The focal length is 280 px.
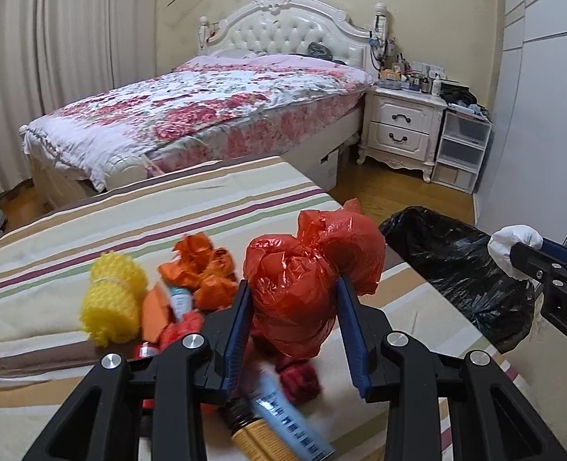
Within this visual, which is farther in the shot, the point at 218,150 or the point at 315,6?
the point at 315,6

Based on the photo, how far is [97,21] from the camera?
1.711 meters

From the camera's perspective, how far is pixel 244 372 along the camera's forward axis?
0.178 m

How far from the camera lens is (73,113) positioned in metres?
0.941

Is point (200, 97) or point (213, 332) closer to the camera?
point (213, 332)

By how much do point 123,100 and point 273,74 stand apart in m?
0.840

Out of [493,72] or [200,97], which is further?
[493,72]

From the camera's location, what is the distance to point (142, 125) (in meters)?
0.611

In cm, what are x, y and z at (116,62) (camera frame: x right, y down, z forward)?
(-176.4, -170.7, 214.1)

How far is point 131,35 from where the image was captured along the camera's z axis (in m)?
2.122

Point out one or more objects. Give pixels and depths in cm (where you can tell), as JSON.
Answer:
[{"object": "yellow foam net", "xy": [114, 304]}, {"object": "striped table", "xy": [38, 258]}, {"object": "dark red wad", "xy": [300, 382], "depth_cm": 15.6}, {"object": "brown bottle", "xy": [272, 451], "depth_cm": 12.1}, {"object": "crumpled red plastic bag", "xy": [313, 272], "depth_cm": 10.7}, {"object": "blue-labelled tube", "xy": [290, 423], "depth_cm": 14.2}]

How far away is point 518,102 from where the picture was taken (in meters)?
0.813

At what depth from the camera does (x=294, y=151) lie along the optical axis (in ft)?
3.664

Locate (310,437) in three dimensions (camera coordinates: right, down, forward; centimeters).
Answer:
(1.4, 12.3, 13.3)

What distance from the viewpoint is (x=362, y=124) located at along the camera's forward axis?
1796 mm

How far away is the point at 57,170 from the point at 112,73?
2316mm

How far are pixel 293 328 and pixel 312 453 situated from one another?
9.3cm

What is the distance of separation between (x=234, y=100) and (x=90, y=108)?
2.484 ft
